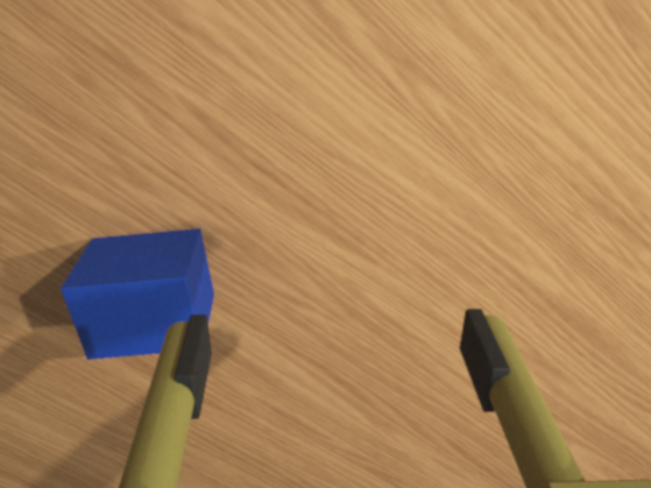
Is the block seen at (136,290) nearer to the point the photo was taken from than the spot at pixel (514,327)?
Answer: Yes.
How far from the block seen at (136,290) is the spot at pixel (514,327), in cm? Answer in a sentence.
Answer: The estimated distance from the block seen at (136,290) to the spot at pixel (514,327) is 19.8 cm.
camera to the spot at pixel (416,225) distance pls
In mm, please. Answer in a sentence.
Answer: The spot at pixel (416,225) sits 276 mm from the camera.
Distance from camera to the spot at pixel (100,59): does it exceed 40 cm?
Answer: No.
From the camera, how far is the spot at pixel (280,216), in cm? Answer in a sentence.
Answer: The range from the camera to the spot at pixel (280,216) is 27.0 cm.
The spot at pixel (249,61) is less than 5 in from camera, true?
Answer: No.
